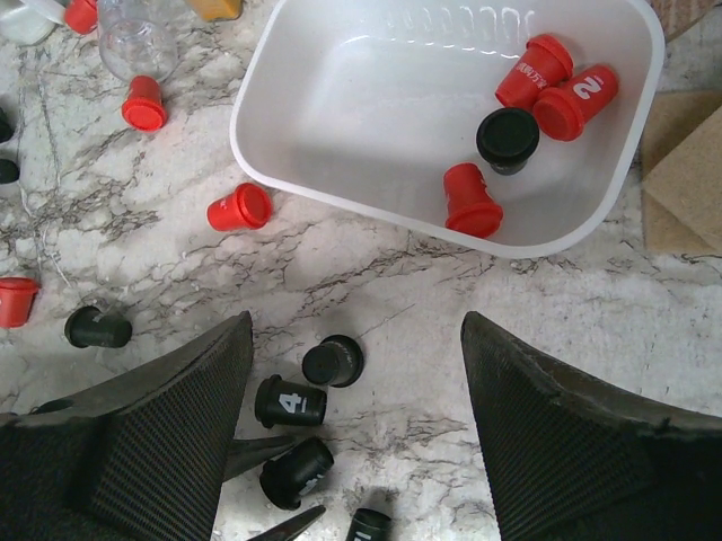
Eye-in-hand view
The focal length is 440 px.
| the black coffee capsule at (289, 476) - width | 3.0 cm |
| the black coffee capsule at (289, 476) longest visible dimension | 5.0 cm |
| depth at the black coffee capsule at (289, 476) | 28.8 cm |
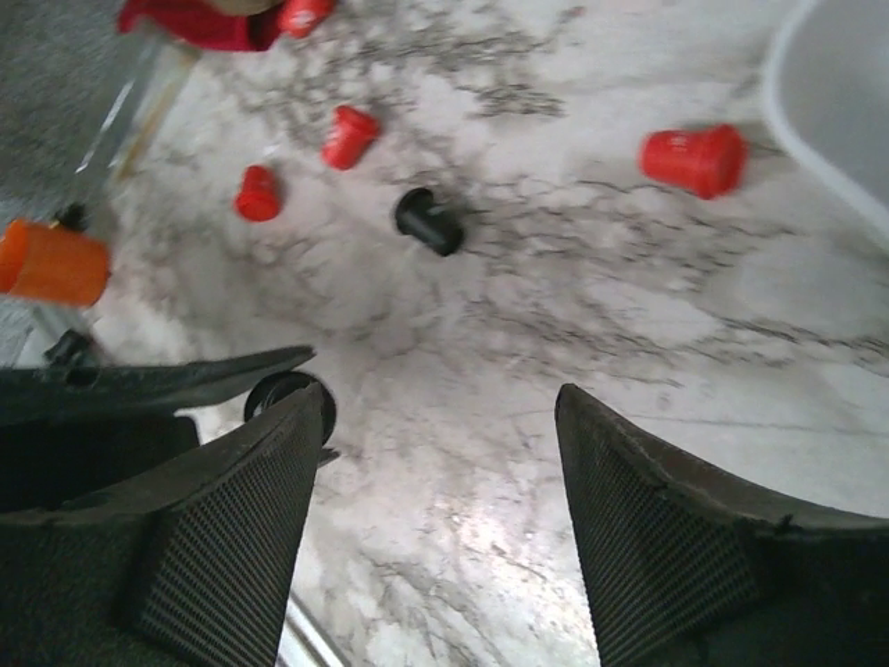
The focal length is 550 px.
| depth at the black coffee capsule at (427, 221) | 35.0 cm |
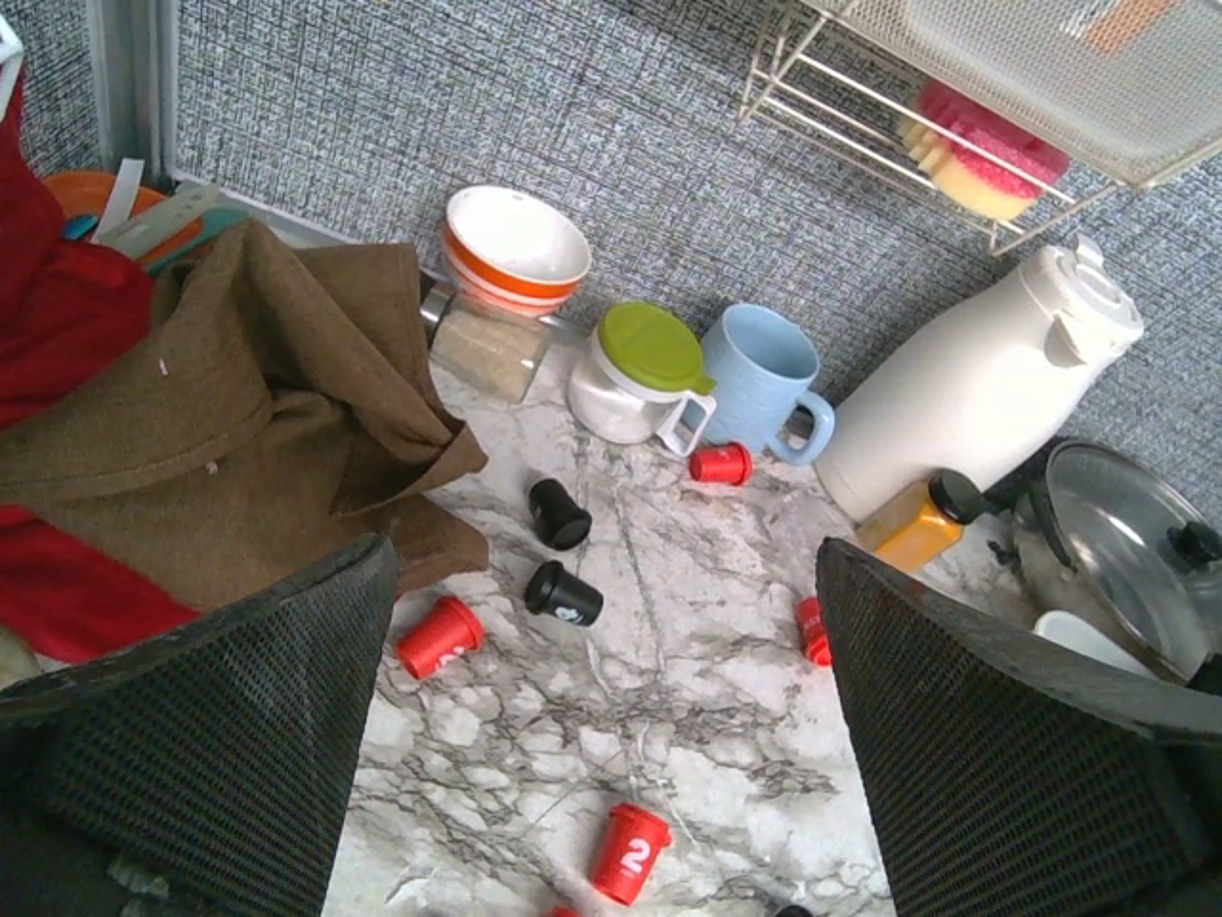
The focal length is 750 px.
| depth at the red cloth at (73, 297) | 44.0 cm |
